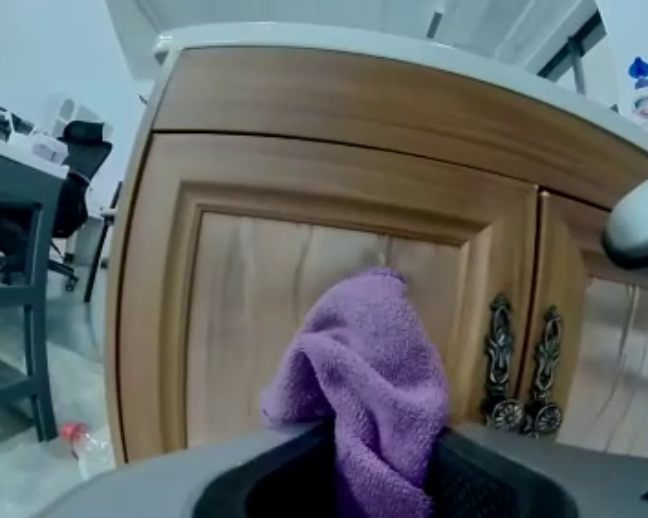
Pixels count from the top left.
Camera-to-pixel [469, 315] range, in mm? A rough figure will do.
It's about 152 millimetres away.
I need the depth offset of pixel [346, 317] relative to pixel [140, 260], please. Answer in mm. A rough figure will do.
Around -81 millimetres, I think.
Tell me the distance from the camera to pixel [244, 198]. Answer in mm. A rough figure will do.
Estimated at 174 millimetres.
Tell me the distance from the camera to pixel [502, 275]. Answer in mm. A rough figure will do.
Maybe 149 millimetres.
